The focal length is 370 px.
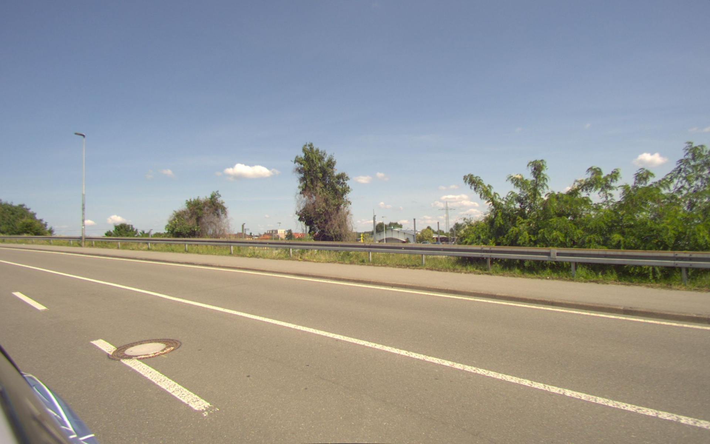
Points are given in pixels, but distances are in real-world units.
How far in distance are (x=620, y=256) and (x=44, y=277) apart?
16193 mm

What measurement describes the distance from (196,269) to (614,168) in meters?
13.8

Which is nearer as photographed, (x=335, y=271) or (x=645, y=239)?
(x=645, y=239)

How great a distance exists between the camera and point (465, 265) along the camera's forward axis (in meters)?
11.0

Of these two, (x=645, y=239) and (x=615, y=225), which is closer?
(x=645, y=239)

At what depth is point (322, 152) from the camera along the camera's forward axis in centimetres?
1848

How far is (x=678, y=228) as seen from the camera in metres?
7.96

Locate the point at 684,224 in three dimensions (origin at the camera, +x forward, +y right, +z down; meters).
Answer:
(7.67, 6.96, 0.08)

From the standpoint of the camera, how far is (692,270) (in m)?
7.51

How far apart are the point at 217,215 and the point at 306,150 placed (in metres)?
11.4

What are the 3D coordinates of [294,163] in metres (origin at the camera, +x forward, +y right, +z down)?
(17.95, -2.70, -2.72)

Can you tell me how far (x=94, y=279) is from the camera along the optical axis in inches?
426

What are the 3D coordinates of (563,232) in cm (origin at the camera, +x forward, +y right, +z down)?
(914, 530, 28)

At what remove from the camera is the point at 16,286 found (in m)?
9.78

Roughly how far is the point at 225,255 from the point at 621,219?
15.1m

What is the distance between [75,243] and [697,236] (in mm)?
36518

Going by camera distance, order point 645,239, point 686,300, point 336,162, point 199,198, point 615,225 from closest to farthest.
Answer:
point 686,300 → point 645,239 → point 615,225 → point 336,162 → point 199,198

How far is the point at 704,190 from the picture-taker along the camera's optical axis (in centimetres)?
874

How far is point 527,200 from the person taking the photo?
33.6 feet

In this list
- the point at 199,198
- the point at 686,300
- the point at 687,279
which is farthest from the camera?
the point at 199,198

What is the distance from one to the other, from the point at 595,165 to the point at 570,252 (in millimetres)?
4181

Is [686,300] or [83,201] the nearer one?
[686,300]

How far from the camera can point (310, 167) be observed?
17513 millimetres
